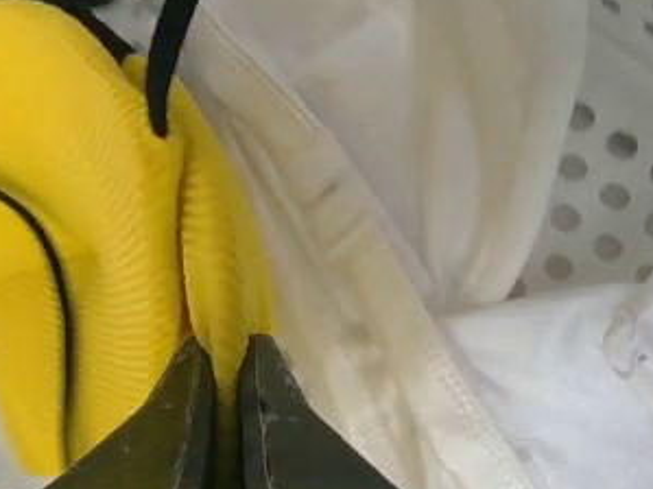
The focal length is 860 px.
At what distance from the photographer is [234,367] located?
13.0 cm

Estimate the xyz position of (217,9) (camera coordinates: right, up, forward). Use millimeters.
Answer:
(-28, 61, 219)

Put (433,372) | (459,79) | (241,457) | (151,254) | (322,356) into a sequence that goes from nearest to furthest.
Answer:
1. (241,457)
2. (151,254)
3. (459,79)
4. (433,372)
5. (322,356)

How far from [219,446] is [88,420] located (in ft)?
0.363

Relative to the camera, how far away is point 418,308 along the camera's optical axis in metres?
0.201

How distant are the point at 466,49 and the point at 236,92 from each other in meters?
0.072

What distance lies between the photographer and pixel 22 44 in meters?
0.186

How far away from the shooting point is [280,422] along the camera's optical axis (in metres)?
0.105

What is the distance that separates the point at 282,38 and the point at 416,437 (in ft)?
0.336

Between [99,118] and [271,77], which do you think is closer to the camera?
[99,118]

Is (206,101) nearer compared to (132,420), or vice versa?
(132,420)

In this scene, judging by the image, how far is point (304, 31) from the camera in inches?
8.16

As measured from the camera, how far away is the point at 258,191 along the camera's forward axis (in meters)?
0.225

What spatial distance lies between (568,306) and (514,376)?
0.020 metres

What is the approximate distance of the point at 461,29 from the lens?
171 mm

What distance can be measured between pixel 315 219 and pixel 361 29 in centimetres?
4.9

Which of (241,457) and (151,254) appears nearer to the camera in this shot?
(241,457)

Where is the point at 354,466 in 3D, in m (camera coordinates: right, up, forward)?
(0.003, -0.024, 0.092)

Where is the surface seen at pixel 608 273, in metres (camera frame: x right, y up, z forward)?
(0.066, -0.007, 0.208)

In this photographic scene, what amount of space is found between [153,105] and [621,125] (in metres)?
0.111

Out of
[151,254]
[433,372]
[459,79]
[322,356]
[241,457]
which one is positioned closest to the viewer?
[241,457]

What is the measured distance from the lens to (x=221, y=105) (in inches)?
8.87

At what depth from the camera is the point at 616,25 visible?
19.5 centimetres
